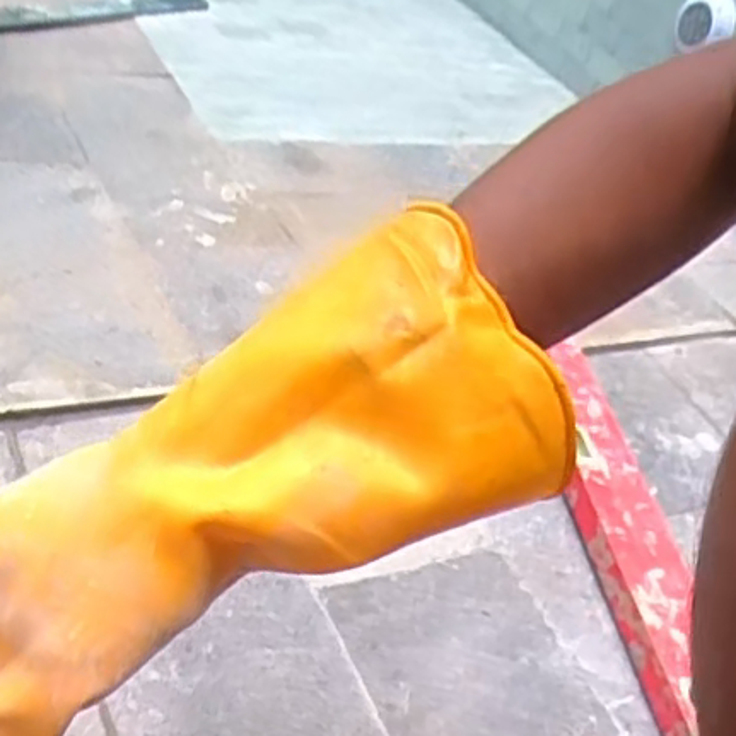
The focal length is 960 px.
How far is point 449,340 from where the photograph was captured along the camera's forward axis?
0.959 feet

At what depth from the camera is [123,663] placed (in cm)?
25.4

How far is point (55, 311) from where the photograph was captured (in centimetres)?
67.9

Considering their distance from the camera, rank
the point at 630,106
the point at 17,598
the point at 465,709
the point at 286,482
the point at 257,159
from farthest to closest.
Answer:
the point at 257,159, the point at 465,709, the point at 630,106, the point at 286,482, the point at 17,598

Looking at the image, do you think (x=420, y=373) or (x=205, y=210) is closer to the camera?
(x=420, y=373)

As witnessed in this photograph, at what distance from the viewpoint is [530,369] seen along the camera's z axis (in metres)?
0.305

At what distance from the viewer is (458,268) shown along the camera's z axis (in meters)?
0.306

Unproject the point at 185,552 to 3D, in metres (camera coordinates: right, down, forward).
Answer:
(-0.050, 0.051, 0.261)

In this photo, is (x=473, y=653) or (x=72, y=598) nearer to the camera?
(x=72, y=598)

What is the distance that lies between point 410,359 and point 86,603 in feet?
0.380

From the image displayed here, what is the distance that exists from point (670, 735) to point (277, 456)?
441mm

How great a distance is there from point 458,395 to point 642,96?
0.134 m

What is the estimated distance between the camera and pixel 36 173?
0.799 meters

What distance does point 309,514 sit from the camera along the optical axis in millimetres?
271

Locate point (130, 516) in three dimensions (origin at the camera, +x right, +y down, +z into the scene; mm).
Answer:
(-65, 40, 257)

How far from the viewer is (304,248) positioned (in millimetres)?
851

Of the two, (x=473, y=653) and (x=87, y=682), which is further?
(x=473, y=653)

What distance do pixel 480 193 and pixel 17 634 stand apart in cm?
20.6

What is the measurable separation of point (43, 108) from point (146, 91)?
0.117m

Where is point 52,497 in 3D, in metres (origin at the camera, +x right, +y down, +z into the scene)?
(-0.086, 0.035, 0.257)

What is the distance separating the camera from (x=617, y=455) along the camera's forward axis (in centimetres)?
75.9

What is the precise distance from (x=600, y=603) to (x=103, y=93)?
2.097 feet

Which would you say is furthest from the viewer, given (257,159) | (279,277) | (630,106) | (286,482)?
(257,159)
